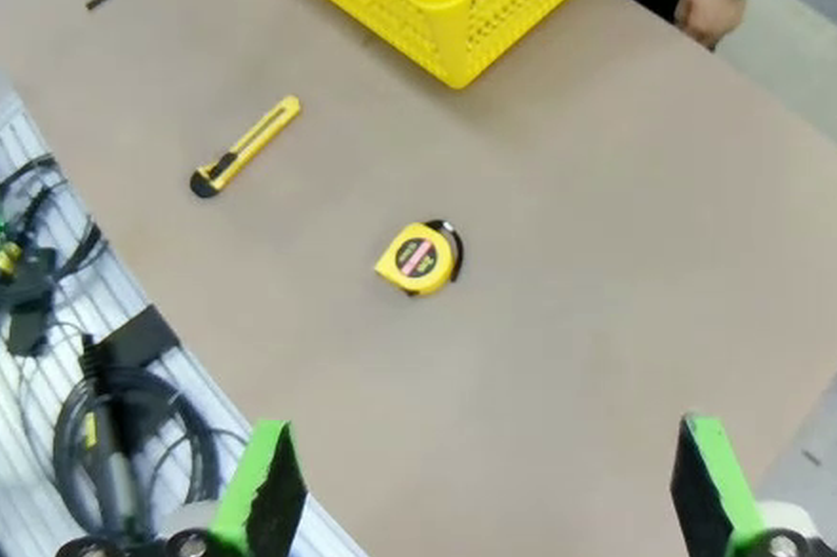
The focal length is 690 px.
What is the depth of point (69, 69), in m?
0.77
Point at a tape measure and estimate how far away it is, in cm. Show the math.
Location: (425, 259)
Endpoints: (400, 287), (451, 228)
Apparent span = sqrt((451 - 400)**2 + (287 - 228)**2) = 78 px
True span ~ 7.1 cm
Distance = focal length * true span / apparent span = 690 * 7.1 / 78 = 62.8 cm
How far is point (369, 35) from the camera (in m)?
0.74
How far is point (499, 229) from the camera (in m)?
0.64
